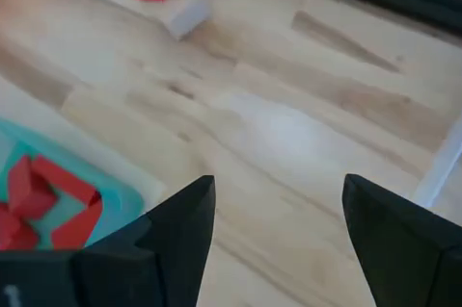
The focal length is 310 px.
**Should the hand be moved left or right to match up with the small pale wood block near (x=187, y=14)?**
Left

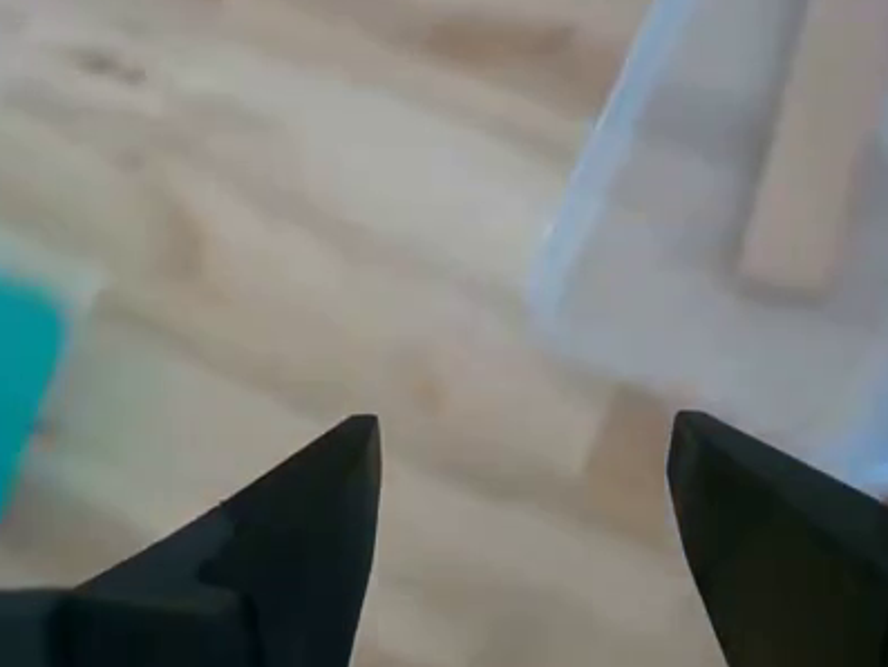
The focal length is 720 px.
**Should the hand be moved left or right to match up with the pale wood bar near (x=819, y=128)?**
Right

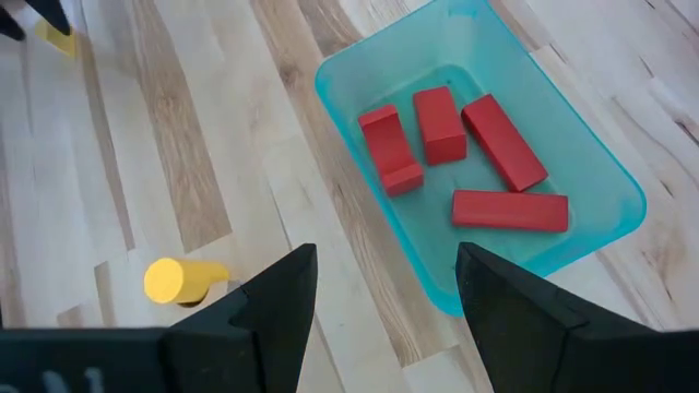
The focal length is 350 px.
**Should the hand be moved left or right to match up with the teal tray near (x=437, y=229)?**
Right

